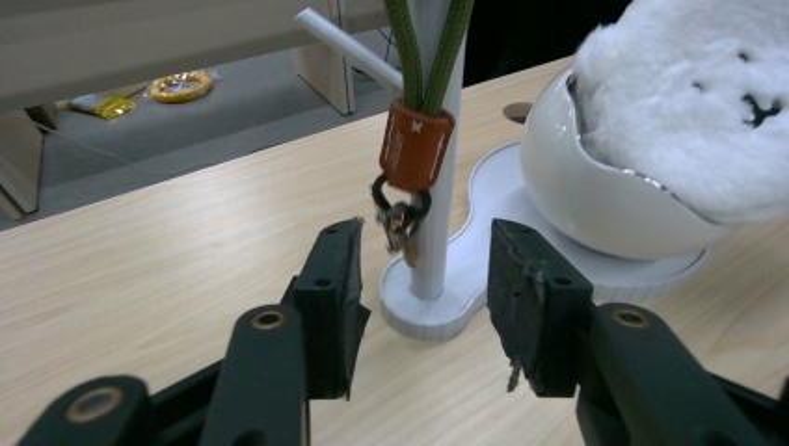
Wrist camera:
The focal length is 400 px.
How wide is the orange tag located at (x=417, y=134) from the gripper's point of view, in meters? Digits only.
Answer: 0.023
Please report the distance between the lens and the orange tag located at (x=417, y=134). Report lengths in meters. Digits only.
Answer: 0.142
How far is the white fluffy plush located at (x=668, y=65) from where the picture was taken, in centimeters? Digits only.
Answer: 20.1
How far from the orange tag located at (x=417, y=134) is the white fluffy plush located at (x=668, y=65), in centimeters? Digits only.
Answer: 15.0
